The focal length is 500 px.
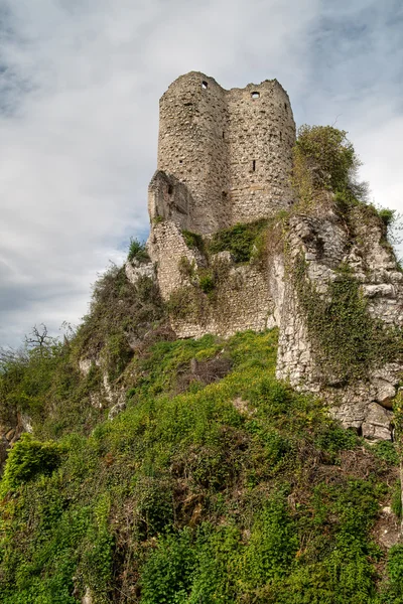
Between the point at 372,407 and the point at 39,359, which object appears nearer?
the point at 372,407

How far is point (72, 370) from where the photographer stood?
1956cm

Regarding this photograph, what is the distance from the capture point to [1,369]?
22828 millimetres

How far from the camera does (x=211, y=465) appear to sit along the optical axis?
8.04 m

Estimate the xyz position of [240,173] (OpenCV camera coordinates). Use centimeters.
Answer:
(169, -560, 2200)

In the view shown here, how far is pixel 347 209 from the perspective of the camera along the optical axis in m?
10.7

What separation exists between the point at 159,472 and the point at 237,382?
116 inches

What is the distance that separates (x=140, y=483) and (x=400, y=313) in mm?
5290

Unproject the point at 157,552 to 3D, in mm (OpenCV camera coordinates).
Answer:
(-634, 3625, 7305)

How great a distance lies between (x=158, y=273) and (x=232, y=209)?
5020mm

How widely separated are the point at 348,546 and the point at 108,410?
10.8 meters

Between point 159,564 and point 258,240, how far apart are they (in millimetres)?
10848

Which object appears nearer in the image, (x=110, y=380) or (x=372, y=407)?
(x=372, y=407)

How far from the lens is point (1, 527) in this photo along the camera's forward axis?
955 centimetres

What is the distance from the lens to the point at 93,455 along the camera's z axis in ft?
33.0

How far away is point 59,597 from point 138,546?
1.53 m

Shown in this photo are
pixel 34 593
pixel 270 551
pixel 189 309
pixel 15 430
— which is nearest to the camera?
pixel 270 551

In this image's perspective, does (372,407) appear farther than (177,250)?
No

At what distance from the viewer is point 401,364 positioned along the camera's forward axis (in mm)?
8492

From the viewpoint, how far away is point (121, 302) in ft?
63.5

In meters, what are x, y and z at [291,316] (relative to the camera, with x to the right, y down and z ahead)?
(1.76, 0.29, 9.87)

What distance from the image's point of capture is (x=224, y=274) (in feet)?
53.8

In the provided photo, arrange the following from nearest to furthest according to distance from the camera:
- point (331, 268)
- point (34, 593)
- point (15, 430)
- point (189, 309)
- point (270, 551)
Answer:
point (270, 551), point (34, 593), point (331, 268), point (189, 309), point (15, 430)
